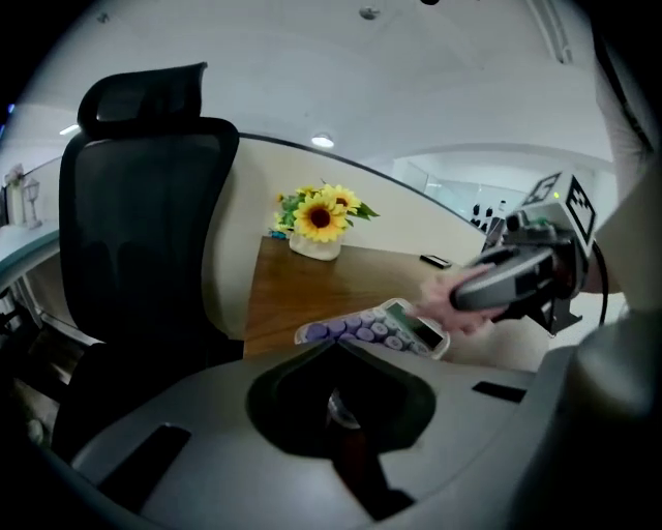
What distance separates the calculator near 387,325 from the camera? Roughly 6.1 in.
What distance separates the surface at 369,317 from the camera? Roughly 6.2 in.
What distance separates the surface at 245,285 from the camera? Roughly 17.9 in.
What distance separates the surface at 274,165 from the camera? Roughly 14.3 in.
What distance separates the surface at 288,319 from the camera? Roughly 6.7 in.
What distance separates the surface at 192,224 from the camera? Roughly 9.7 in.
